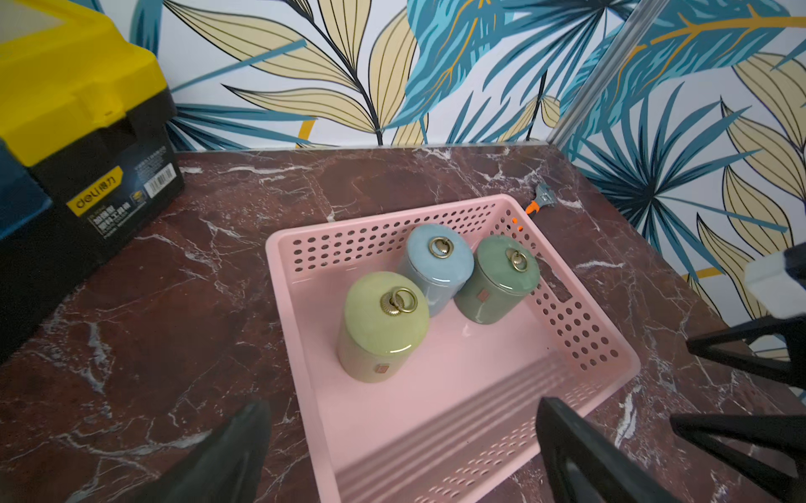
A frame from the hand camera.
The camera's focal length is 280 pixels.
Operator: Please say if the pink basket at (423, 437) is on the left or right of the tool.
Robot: I'm going with right.
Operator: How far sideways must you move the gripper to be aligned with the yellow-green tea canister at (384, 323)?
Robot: Just about 1.5 centimetres to the left.
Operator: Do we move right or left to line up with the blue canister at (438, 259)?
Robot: From what I can see, right.
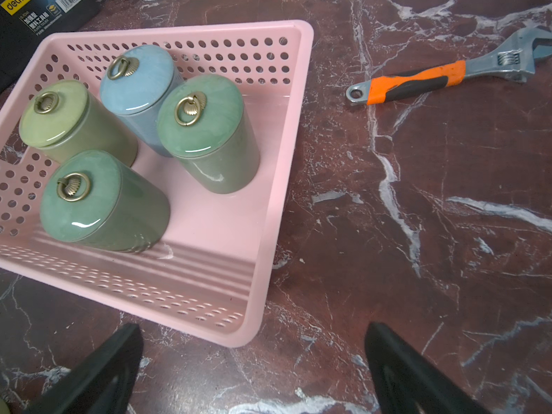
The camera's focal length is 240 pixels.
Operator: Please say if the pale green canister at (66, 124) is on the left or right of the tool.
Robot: I'm going with left.
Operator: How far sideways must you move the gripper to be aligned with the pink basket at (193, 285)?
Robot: Just about 6.2 centimetres to the left.
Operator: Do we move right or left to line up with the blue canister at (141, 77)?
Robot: From what I can see, left.
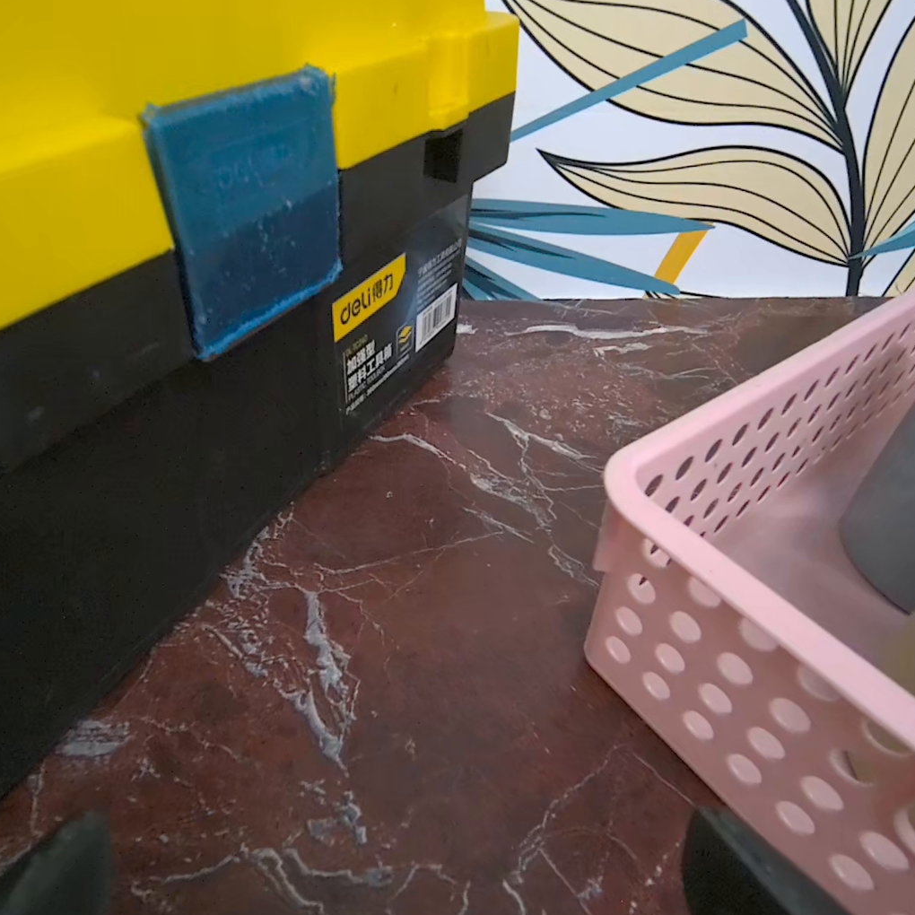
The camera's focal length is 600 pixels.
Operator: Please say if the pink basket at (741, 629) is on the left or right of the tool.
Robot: I'm going with right.
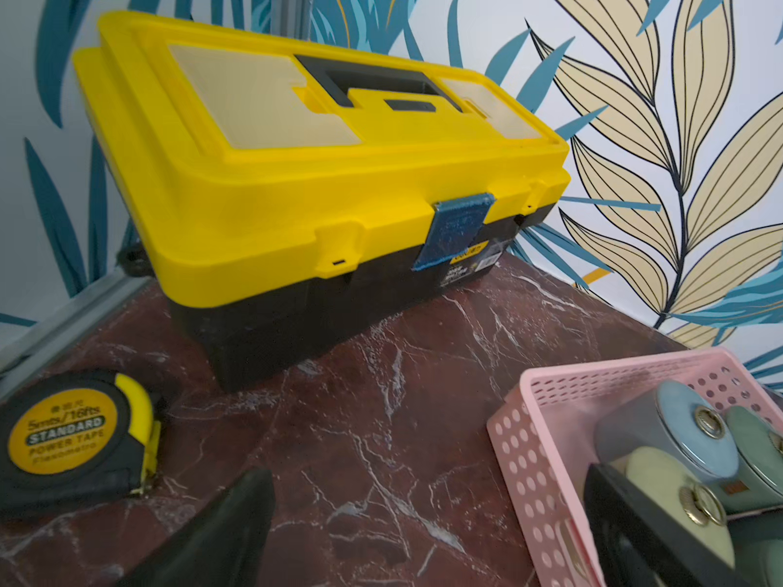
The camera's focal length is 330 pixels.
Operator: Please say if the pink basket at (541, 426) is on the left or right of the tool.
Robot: I'm going with right.
